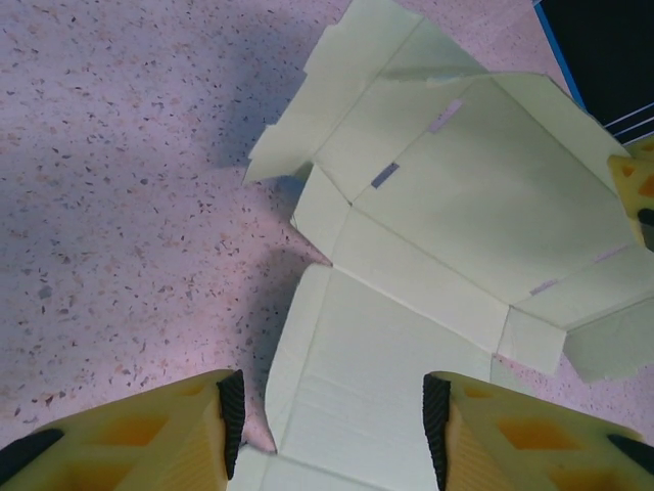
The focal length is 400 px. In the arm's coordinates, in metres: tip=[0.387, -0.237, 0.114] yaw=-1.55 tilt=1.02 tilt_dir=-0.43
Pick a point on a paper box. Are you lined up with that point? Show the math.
Paper box: pixel (450, 215)
Going straight down, the gripper lands at: (197, 400)
Offset right in the picture ≈ 0.121 m
Offset up in the picture ≈ 0.105 m
Picture right, in the arm's axes = (cos(yaw), sin(yaw)) = (cos(-1.55), sin(-1.55)) = (0.021, -1.000)
Picture up, in the arm's axes = (-sin(yaw), cos(yaw)) = (1.000, 0.021)
Move = offset right × picture right + offset up × picture up = 0.121 × (0.021, -1.000) + 0.105 × (1.000, 0.021) = (0.108, -0.119) m
New position = tip + move = (0.387, -0.237) + (0.108, -0.119) = (0.495, -0.356) m
Distance to move = √(0.108² + (-0.119)²) = 0.161 m
Lined up (within 0.02 m)? 0.161 ≥ 0.02, so no
